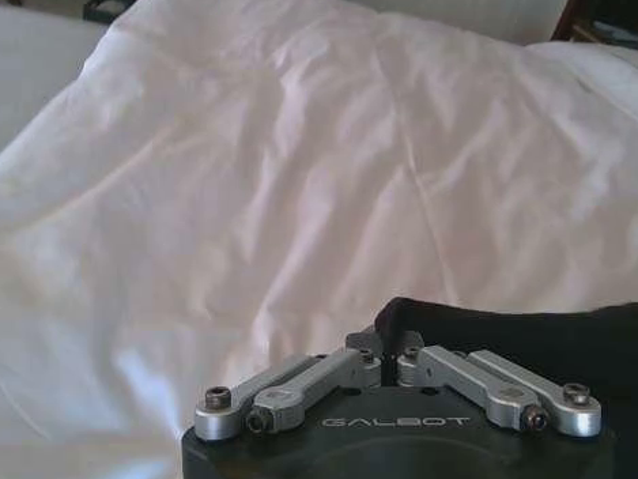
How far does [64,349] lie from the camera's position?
0.387m

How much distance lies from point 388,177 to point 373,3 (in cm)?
284.4

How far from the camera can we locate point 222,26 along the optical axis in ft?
3.472

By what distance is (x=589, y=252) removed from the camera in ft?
2.139

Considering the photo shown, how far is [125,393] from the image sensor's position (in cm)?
39.1

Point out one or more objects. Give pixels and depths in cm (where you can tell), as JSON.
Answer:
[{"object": "black T-shirt", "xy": [620, 374]}, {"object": "white duvet", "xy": [321, 157], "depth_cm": 70.5}]

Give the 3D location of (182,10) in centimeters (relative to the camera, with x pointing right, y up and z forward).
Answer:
(-26.9, 45.4, 105.8)

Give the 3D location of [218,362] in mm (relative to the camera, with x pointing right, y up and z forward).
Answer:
(-78, -96, 430)

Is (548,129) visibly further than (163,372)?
Yes

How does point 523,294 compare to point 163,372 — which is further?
point 523,294

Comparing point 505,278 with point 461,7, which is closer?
point 505,278

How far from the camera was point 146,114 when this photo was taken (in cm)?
67.4

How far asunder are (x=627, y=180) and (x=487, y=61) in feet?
1.668

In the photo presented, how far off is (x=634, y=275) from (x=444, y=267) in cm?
26.9

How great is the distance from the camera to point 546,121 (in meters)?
1.005

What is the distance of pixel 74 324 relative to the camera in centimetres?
40.3

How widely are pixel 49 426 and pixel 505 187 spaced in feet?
2.041

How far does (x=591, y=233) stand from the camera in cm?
69.2
